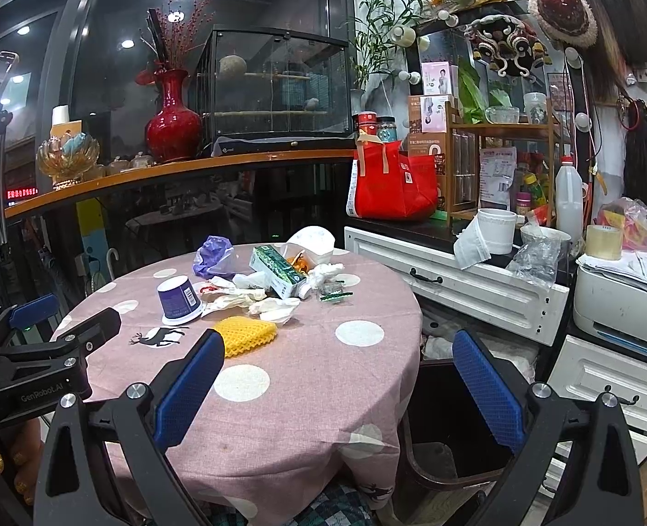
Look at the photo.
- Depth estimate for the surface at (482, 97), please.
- 66.9 centimeters
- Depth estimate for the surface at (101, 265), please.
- 96.3 centimeters
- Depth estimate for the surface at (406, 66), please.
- 100.6 centimeters
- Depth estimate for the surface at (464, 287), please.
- 65.4 centimeters
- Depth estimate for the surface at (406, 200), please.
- 82.6 centimeters
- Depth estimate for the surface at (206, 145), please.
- 90.1 centimeters
